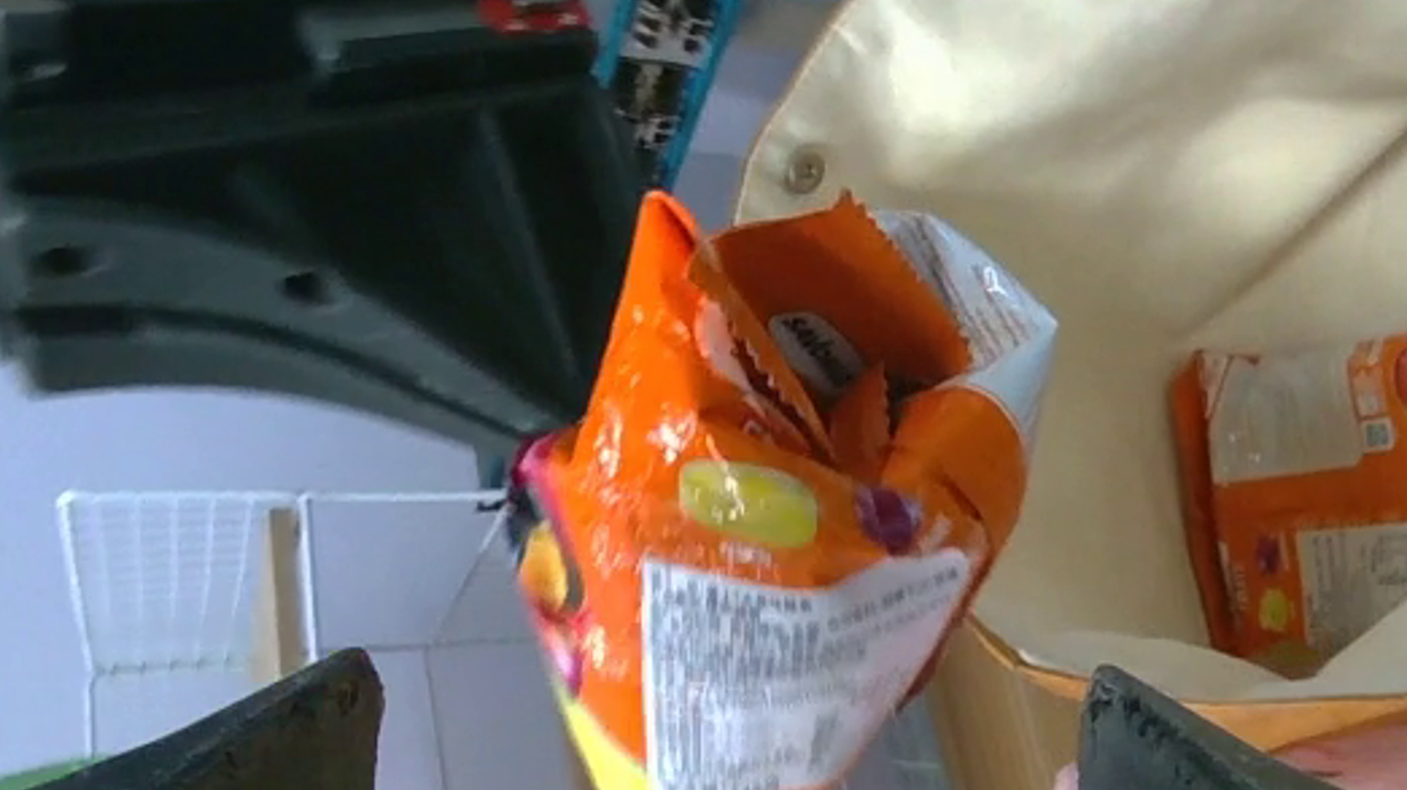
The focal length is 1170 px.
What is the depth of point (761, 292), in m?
0.16
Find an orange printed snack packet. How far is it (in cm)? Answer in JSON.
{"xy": [772, 572], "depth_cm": 15.3}
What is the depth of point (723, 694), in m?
0.17
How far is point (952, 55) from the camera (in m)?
0.35
